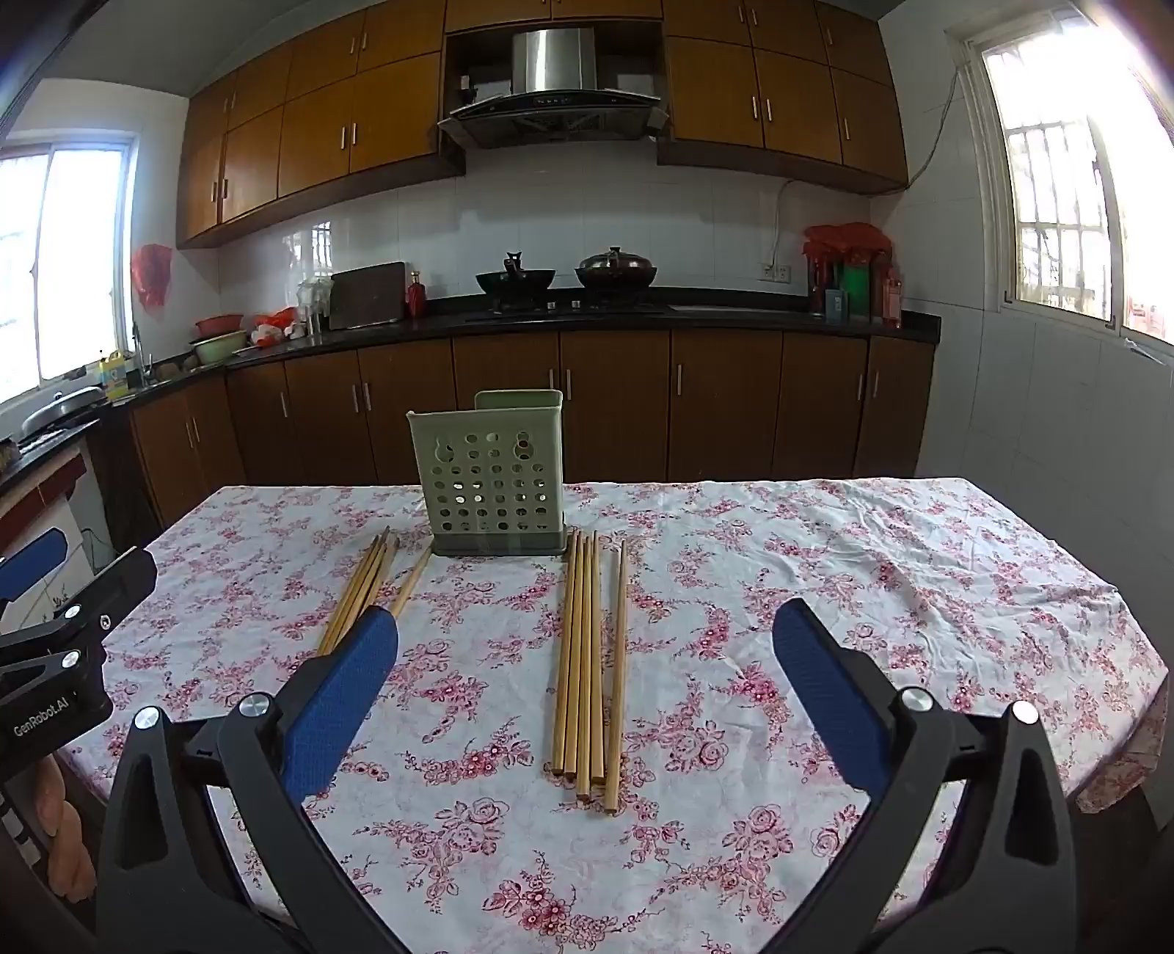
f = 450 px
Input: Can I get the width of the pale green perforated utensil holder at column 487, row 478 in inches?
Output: 5.1
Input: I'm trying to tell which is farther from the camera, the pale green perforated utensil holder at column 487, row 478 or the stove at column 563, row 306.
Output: stove
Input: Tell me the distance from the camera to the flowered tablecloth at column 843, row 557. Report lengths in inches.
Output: 15.4
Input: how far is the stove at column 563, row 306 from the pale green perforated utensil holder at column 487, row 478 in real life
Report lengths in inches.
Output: 56.3
